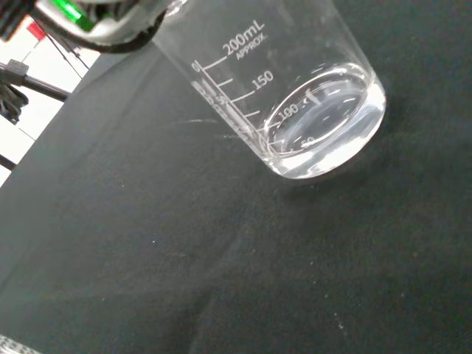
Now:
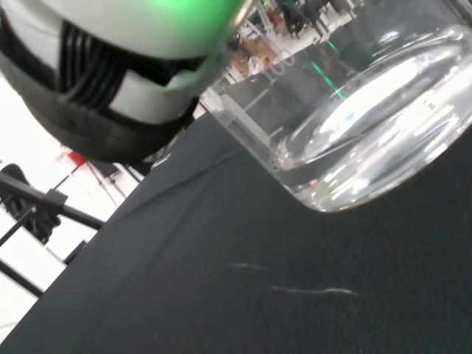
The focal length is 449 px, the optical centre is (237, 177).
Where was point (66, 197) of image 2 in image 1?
[27, 67]
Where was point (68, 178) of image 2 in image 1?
[31, 53]
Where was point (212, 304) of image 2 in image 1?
[168, 155]
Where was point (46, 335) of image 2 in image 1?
[23, 196]
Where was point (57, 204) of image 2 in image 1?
[20, 75]
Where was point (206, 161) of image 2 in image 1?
hidden
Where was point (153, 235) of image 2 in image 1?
[116, 102]
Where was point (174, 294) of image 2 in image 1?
[135, 151]
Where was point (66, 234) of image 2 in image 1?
[36, 112]
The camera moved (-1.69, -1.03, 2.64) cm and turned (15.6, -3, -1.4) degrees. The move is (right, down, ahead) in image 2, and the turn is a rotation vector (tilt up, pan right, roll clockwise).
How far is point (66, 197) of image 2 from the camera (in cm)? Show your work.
Match in image 1: (27, 67)
Lens distortion: small
Corrected for the turn = (27, 67) rotated by (-15.6, 3, 1.4) degrees = (62, 188)
Parallax in y = 188 − 197 = -9 px, too small to triangulate
Estimated depth ≈ 69.0 cm
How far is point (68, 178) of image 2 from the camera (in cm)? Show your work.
Match in image 1: (31, 53)
Lens distortion: small
Corrected for the turn = (31, 53) rotated by (-15.6, 3, 1.4) degrees = (67, 175)
Parallax in y = 175 − 178 = -3 px, too small to triangulate
Estimated depth ≈ 418.6 cm
